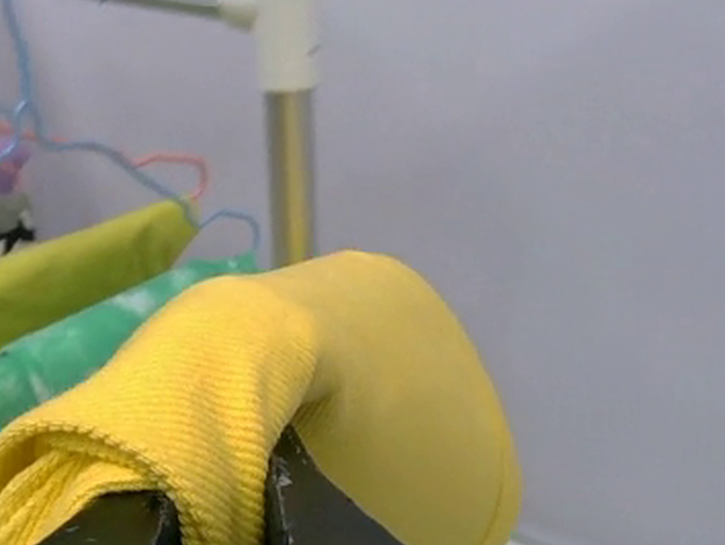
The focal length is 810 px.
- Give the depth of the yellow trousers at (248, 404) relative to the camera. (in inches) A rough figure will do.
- approximately 4 in
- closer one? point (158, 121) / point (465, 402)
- point (465, 402)
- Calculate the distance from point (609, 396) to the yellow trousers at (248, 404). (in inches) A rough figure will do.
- approximately 27 in
